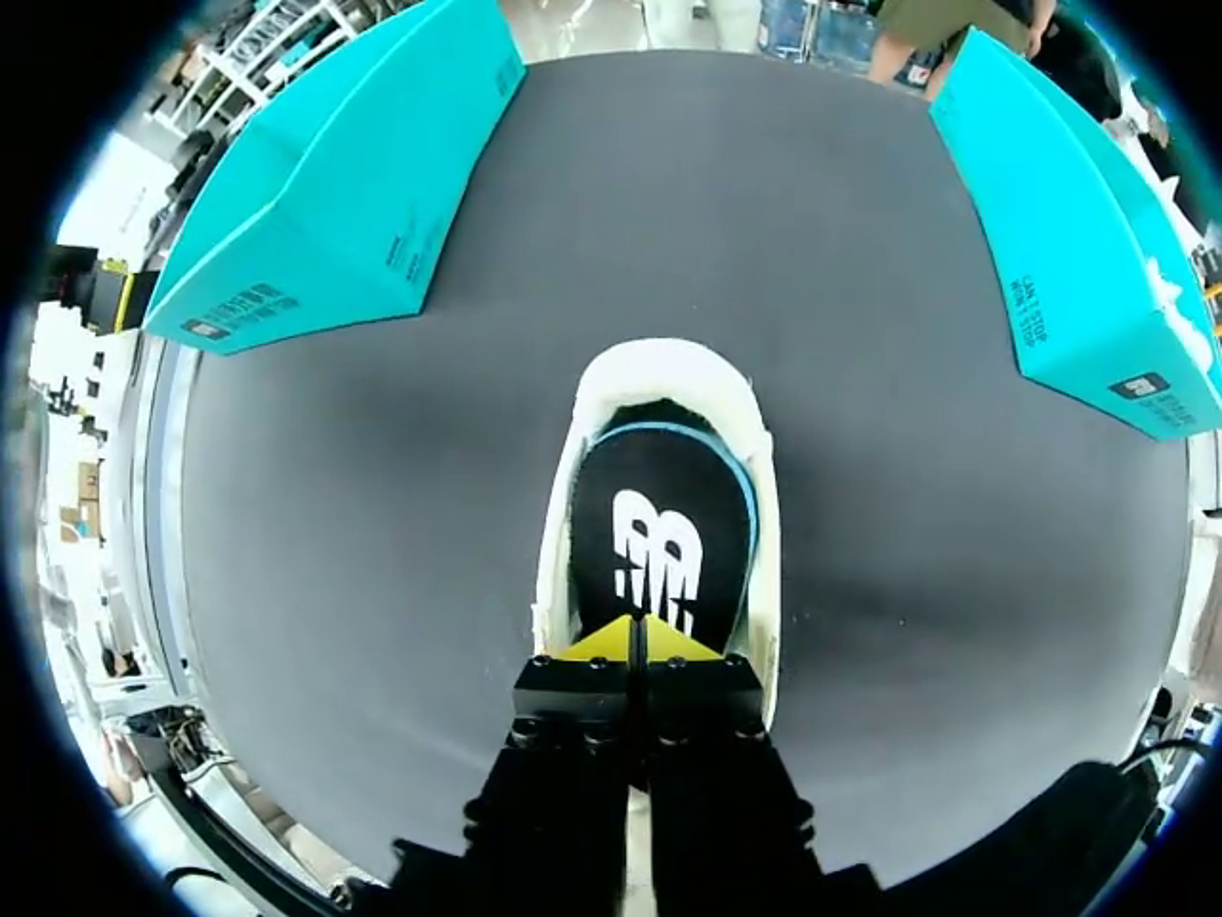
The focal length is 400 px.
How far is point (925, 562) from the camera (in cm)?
18.2
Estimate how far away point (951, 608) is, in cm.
17.8
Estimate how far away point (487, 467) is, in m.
0.211
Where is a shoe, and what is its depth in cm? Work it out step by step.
Position in the image: (663, 514)
Edges: (549, 510), (778, 539)
Apparent size = √((778 − 549)² + (539 − 510)²) = 231 px
Real size ≈ 7.0 cm
Distance from the camera = focal length × real size / apparent size = 400 × 7.0 / 231 = 12.1 cm
